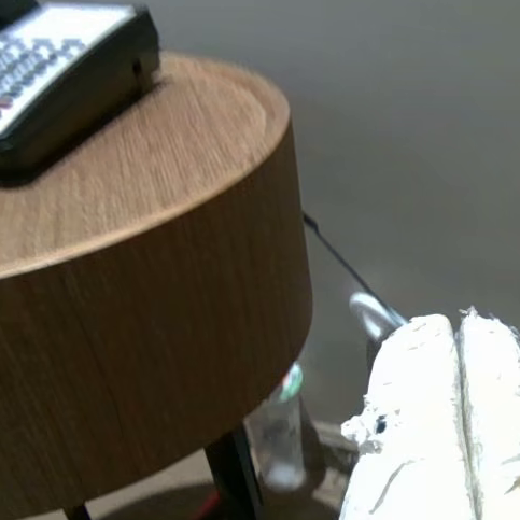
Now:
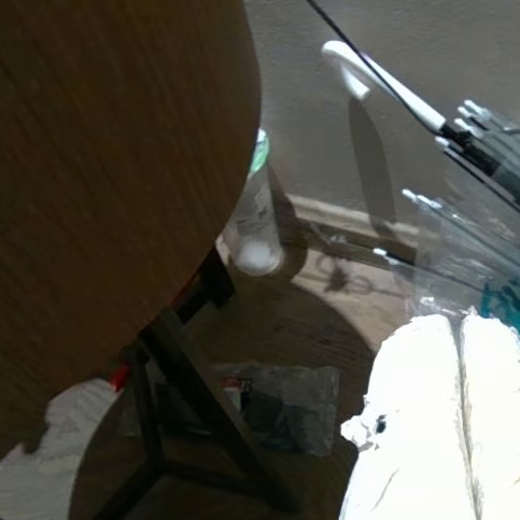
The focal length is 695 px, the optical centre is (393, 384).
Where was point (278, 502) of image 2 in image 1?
out of view
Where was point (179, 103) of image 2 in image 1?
[275, 285]
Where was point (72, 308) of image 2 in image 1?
[193, 402]
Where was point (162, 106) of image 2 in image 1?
[267, 284]
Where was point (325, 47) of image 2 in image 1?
[353, 299]
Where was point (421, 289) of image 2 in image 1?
hidden
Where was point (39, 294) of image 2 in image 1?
[179, 385]
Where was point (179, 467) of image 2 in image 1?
out of view
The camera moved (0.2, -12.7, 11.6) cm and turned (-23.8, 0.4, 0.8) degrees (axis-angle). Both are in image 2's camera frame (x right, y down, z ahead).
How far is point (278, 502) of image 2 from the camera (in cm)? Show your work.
Same point in image 1: out of view, so can't triangulate
Depth by eye ≈ 68.2 cm
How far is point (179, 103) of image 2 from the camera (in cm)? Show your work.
Same point in image 1: (275, 285)
Lens distortion: small
Without the rotation = (275, 285) rotated by (23.8, -0.4, -0.8) degrees = (246, -47)
Disparity in y = -47 - 103 = -150 px
Pixels from centre = -47 - 384 = -431 px
Depth = (focal length * move down - pixels from centre * move ahead) / disparity = (695 * (-12.7) - (-431) * 11.6) / (-150) = (-8826.5 - (-4999.6)) / (-150) = -3826.9 / (-150) = 25.5 cm
